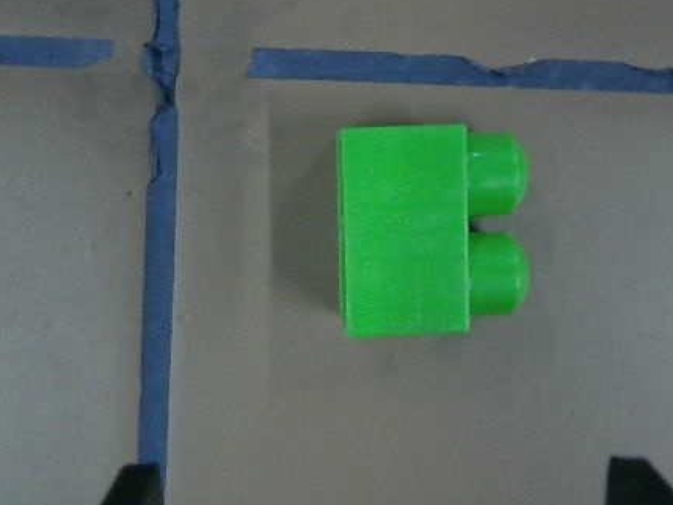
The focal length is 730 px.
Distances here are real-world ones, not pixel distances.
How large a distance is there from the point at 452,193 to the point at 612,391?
0.330ft

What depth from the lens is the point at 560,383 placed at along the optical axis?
0.26m

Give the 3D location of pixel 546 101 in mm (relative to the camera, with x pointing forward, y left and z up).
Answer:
(246, -72, 52)

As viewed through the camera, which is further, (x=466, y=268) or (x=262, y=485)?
(x=262, y=485)

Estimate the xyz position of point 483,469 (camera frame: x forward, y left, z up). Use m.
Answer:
(0.262, -0.052, -0.077)

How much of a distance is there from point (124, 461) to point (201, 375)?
0.04m

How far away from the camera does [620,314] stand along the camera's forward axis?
0.26m

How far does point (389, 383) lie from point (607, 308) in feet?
0.27

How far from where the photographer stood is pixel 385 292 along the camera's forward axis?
0.719 feet

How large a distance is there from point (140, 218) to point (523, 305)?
0.14m

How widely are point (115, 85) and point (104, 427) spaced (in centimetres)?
11.9

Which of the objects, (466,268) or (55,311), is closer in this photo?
(466,268)

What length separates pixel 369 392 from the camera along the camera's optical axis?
0.26 meters

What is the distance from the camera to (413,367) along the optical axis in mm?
257

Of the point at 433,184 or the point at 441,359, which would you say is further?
the point at 441,359

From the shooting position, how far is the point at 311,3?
24.0cm

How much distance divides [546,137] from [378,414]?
0.11 meters

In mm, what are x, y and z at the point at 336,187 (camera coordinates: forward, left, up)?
(243, 0, 22)

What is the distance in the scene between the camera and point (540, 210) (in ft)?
0.82

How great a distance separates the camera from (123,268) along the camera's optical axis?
0.25 m

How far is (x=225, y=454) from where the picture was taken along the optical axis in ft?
0.85
